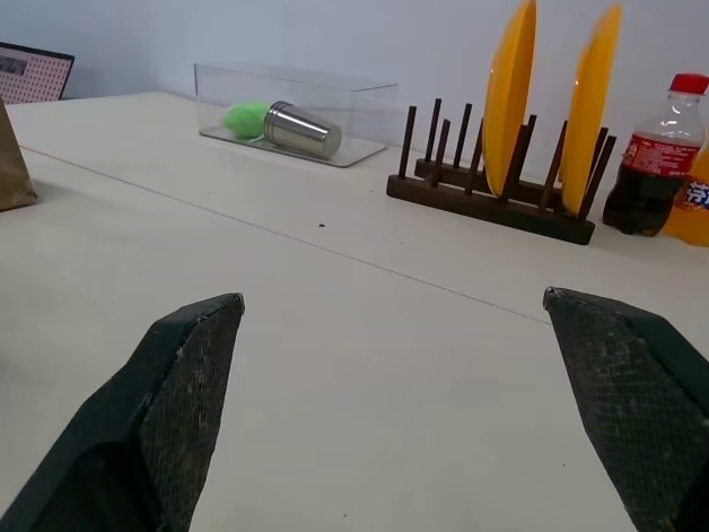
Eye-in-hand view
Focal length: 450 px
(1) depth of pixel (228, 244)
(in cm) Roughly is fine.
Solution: roughly 34 centimeters
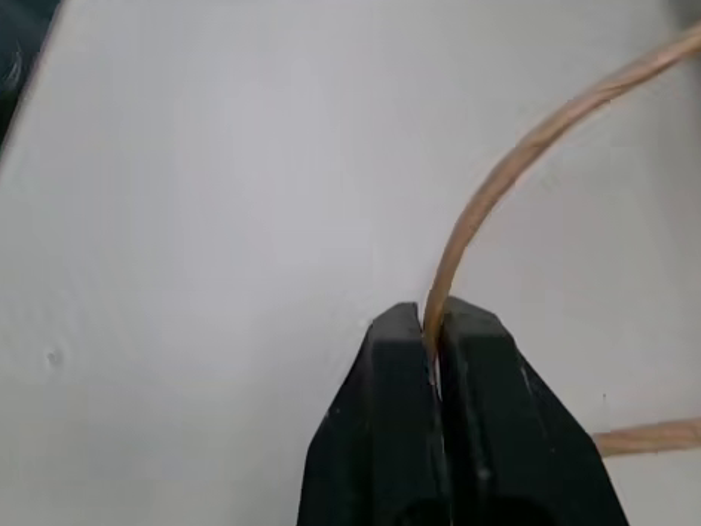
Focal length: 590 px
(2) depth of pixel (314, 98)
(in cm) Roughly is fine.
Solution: roughly 12 centimeters
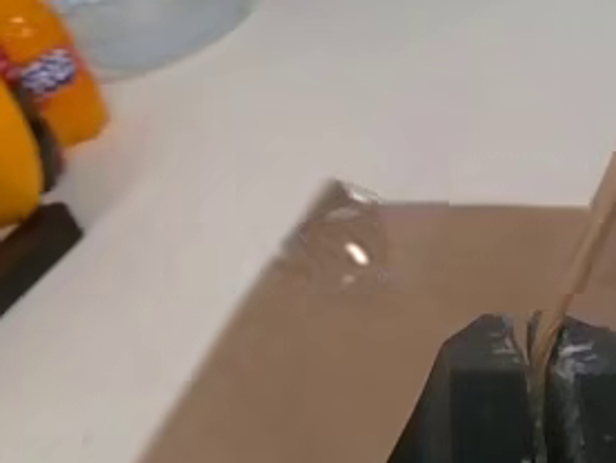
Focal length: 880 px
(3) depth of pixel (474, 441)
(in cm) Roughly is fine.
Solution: roughly 7 centimeters
